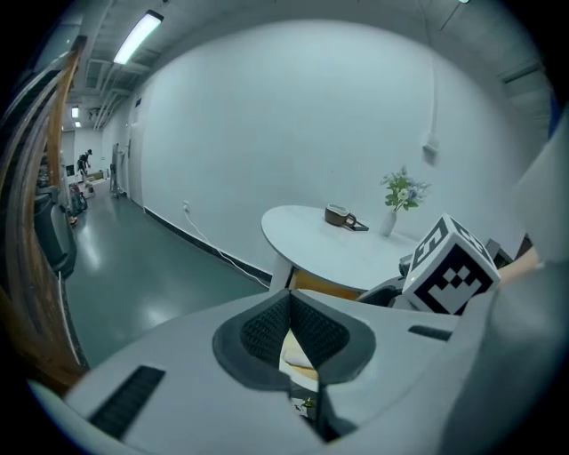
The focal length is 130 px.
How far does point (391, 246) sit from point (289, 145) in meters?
0.756

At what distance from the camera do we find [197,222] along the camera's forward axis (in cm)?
117.0

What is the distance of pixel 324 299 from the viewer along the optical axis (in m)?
0.081

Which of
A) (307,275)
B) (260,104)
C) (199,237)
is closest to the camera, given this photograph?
(307,275)

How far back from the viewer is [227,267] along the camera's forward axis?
1160 millimetres

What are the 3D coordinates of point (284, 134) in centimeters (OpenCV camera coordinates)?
(-1.2, -55.4, 71.9)

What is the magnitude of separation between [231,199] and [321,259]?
2.907 feet

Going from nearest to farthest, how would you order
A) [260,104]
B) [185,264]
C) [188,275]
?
[260,104], [188,275], [185,264]

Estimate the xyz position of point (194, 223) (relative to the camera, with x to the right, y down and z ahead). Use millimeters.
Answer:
(-929, -27, 1190)

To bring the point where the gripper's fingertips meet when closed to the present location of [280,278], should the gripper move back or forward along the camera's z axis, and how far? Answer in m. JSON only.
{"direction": "forward", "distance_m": 0.354}

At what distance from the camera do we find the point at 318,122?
643 millimetres

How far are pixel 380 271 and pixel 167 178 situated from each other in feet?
6.140

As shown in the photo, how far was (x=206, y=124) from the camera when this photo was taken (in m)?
0.829

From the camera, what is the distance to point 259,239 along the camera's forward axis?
101.2 cm

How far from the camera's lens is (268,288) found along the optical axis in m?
1.073

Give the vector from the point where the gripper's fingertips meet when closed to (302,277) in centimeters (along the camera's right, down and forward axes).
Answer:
(4.4, 11.8, 31.6)

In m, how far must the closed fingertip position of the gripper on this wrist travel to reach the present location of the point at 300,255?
0.182

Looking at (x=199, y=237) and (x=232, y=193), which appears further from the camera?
(x=199, y=237)

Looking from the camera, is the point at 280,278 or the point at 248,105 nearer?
the point at 280,278

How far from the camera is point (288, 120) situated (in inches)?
26.91

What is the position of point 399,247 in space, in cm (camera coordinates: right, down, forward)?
(49.6, 9.4, 48.6)

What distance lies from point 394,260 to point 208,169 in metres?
1.281

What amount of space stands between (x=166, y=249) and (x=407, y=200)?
73.69 inches

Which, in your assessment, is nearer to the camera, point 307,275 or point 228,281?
point 307,275

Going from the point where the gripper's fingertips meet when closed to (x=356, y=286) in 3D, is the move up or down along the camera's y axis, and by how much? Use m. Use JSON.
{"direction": "down", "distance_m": 0.065}

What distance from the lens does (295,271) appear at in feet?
1.365

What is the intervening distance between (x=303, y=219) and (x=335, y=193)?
0.363m
